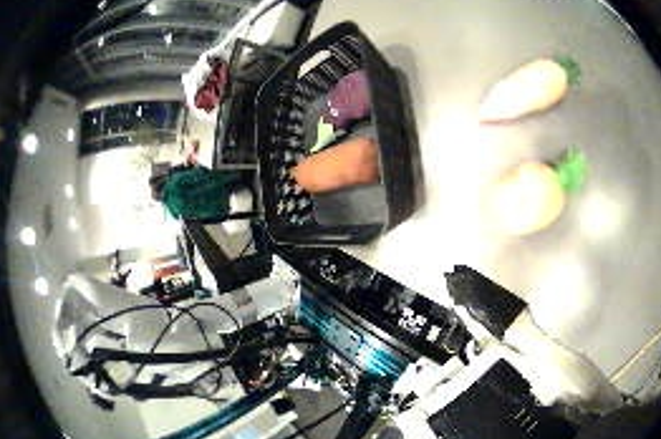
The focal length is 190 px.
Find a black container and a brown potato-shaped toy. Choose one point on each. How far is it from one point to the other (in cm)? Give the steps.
Black container: pixel (389, 124), depth ≈ 24.1 cm
Brown potato-shaped toy: pixel (341, 165), depth ≈ 31.4 cm
Offset in the image plane ≈ 8.0 cm
Depth offset = 31.4 − 24.1 = 7.3 cm
Total distance = √(offset in the image plane² + depth offset²) = √(8.0² + 7.3²) = 10.8 cm
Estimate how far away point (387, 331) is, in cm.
37.1
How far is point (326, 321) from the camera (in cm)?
47.2
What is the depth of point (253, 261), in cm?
70.2
